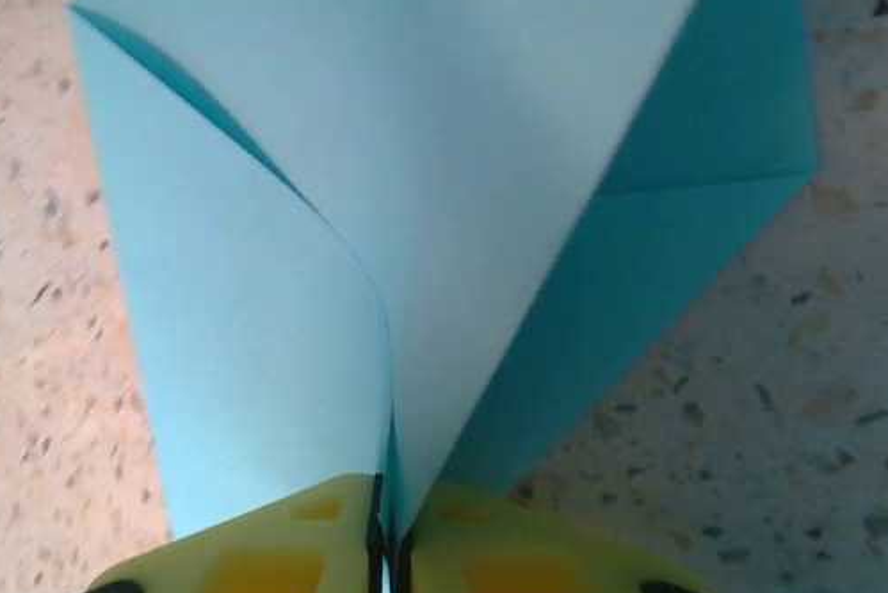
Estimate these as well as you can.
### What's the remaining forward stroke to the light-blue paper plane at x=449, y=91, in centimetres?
About 1.4 cm along the axis.

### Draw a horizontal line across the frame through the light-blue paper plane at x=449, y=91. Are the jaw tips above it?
No.

